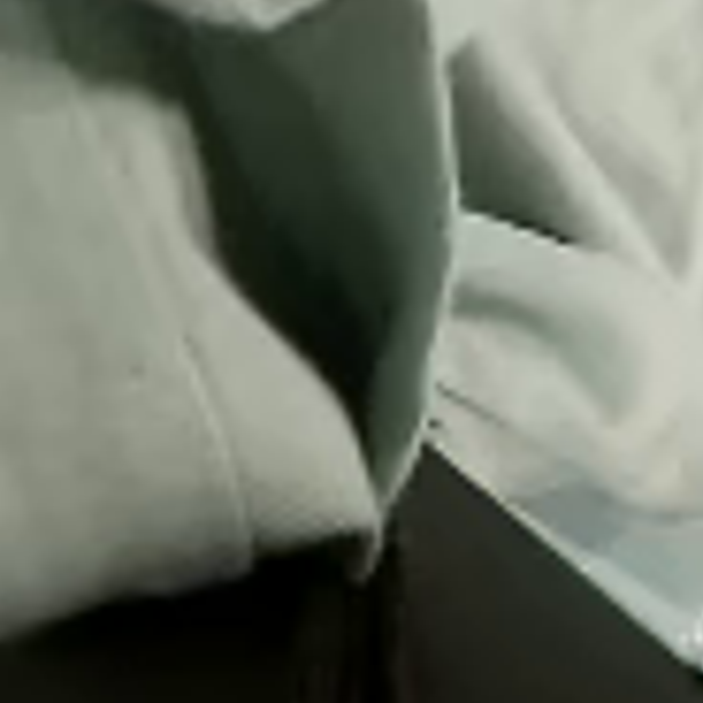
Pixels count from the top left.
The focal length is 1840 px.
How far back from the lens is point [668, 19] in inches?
10.3 inches
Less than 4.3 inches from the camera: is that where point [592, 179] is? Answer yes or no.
No
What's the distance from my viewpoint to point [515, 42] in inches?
9.3 inches
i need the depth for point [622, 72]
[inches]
10.2 inches
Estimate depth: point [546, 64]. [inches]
9.6 inches
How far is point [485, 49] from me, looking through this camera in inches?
9.1 inches
